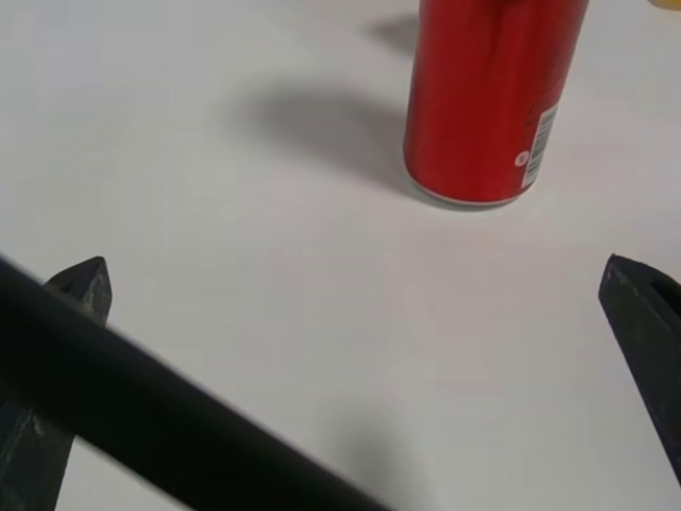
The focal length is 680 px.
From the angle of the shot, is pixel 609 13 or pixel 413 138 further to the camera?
pixel 609 13

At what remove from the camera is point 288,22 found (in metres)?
0.400

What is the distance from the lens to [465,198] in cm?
27.2

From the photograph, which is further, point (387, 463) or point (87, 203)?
point (87, 203)

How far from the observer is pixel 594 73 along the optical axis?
0.355 metres

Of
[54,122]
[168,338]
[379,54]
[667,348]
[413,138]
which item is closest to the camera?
[667,348]

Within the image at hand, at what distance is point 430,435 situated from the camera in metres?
0.199

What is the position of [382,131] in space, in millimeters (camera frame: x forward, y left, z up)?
(315, -18, 56)

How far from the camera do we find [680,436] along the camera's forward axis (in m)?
0.101

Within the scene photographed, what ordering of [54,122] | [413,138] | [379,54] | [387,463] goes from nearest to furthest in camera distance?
[387,463] < [413,138] < [54,122] < [379,54]

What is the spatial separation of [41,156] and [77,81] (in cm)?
6.9

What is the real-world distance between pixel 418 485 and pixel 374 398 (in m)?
0.031

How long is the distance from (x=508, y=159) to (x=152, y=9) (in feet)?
0.865

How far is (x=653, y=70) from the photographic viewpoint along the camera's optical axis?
1.176ft

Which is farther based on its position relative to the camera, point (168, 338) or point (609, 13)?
point (609, 13)

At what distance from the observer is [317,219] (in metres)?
0.270

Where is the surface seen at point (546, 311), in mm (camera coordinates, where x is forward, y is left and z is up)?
(235, -71, -19)

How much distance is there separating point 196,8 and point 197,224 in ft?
0.674

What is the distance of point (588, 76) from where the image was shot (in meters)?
0.354

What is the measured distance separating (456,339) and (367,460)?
0.055m

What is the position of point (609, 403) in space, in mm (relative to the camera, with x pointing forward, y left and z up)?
(208, -82, -45)

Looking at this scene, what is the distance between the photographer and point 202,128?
0.318 meters
